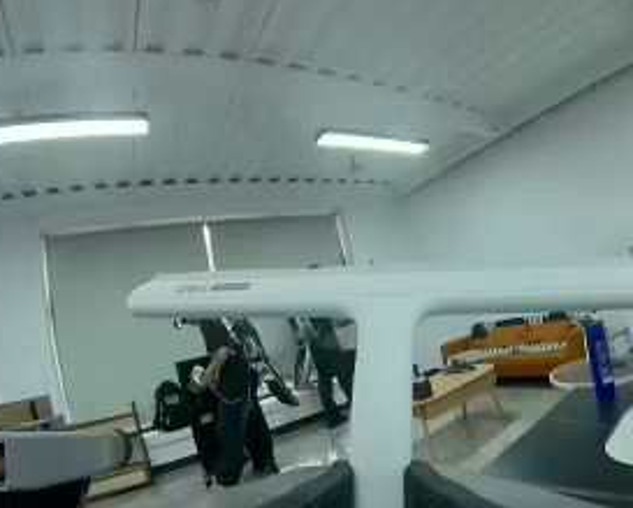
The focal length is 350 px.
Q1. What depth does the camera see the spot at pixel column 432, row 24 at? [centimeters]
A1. 213.1 cm

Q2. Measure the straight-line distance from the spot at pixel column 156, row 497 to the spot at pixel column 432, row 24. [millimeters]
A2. 4335 mm

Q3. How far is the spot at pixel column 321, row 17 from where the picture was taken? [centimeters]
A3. 200.5 cm

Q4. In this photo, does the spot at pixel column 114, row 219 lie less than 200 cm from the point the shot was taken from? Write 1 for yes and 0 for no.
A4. 0

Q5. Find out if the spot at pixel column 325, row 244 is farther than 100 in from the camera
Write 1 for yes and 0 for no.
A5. 1

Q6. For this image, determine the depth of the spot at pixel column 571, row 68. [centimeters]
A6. 259.0 cm

